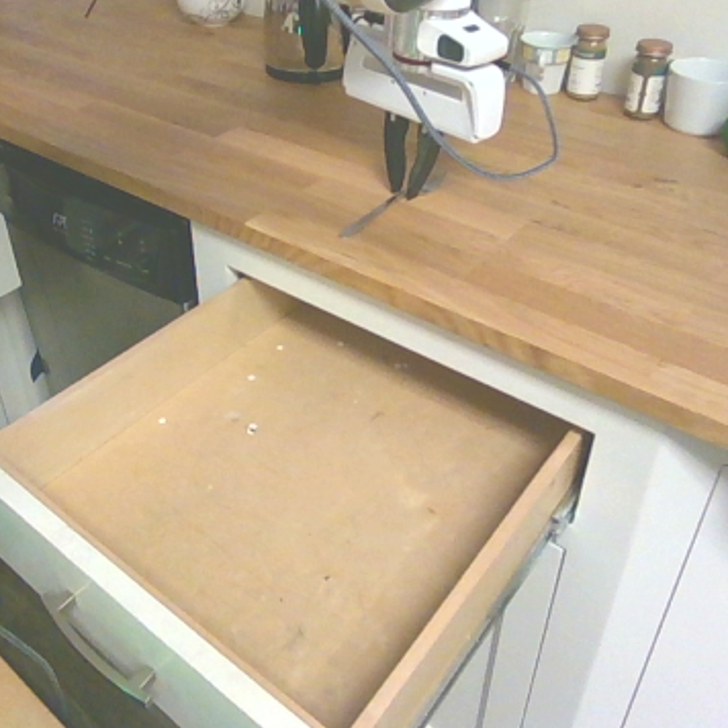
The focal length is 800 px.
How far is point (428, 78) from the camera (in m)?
0.83
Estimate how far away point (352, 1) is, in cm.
73.6
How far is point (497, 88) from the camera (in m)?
0.80
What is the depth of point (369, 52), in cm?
88.1
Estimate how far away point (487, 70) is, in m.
0.79
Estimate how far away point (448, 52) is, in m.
0.78
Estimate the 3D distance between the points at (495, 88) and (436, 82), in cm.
6.4
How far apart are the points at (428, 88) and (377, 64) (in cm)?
7.6
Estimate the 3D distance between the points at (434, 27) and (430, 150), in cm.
13.9
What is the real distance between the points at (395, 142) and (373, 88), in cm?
6.4
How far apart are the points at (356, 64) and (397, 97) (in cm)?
6.8
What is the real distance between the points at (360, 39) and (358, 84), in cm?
5.1
